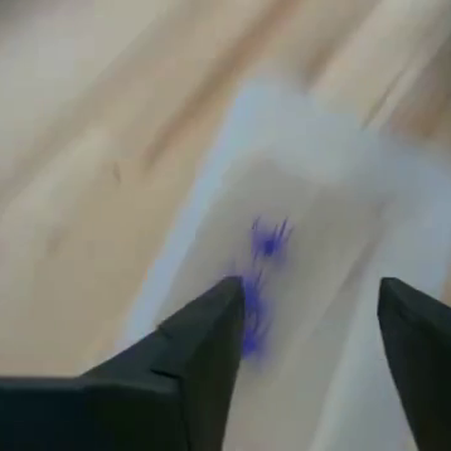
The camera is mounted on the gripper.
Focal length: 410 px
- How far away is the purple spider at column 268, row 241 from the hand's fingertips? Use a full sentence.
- The straight-line distance between the gripper tips and the purple spider at column 268, row 241 is 13.7 cm.
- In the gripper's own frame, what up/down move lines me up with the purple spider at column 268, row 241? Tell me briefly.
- Move the gripper 3.6 cm down.
